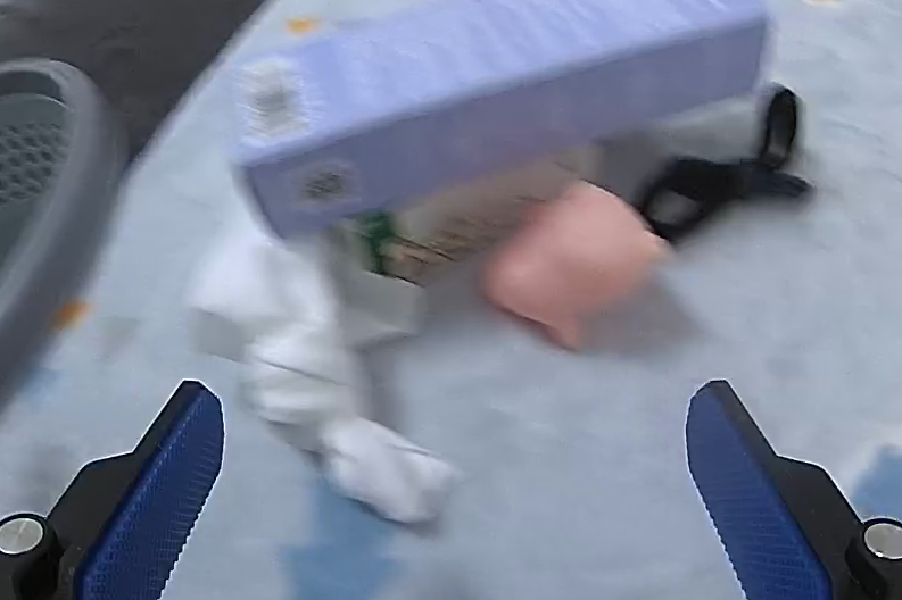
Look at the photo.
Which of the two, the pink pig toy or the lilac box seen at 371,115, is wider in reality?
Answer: the lilac box
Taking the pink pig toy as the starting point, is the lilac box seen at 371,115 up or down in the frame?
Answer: up
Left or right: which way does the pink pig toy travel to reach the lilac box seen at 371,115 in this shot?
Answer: left
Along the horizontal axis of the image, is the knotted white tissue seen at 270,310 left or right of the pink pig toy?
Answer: left
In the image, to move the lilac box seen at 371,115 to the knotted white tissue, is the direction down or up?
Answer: down
